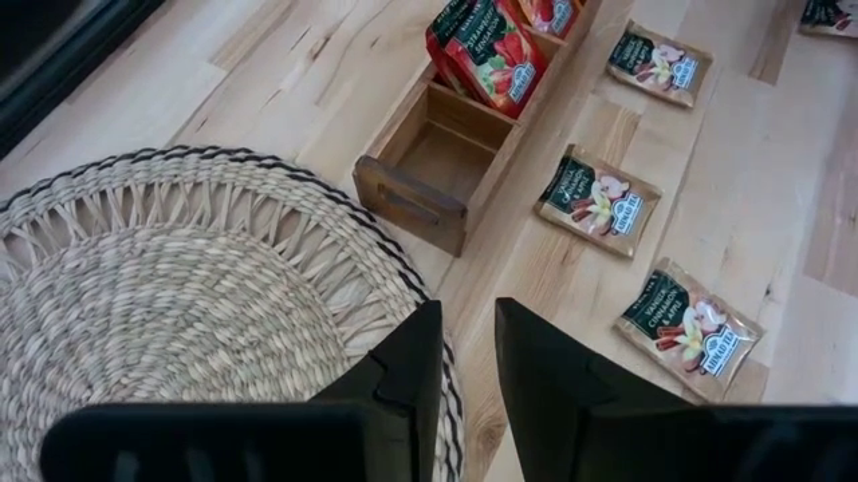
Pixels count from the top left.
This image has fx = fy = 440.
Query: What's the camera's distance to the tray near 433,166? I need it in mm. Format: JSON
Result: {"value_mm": 309}
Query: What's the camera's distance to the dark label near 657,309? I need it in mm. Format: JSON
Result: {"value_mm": 280}
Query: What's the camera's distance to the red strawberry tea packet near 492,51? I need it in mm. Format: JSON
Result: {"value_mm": 280}
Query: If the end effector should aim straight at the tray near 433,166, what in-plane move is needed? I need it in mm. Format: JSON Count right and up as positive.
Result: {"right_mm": -9, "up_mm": 2}
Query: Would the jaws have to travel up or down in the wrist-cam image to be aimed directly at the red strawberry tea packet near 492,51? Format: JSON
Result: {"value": "up"}
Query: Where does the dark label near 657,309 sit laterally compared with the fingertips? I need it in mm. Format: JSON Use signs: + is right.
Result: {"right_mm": 136}
